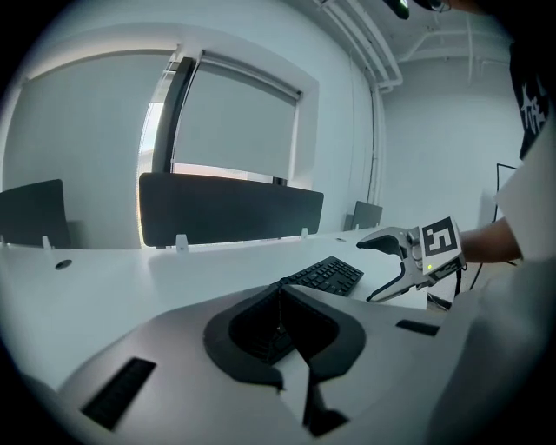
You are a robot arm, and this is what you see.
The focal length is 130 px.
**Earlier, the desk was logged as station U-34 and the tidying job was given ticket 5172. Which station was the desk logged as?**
Station U-34

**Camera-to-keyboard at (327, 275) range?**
about 32.3 cm

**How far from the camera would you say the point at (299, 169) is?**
about 79.7 cm

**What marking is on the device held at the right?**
A black-and-white square marker

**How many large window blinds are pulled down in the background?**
There are two large window blinds pulled down.

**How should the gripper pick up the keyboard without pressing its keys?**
Grip it gently by its edges.

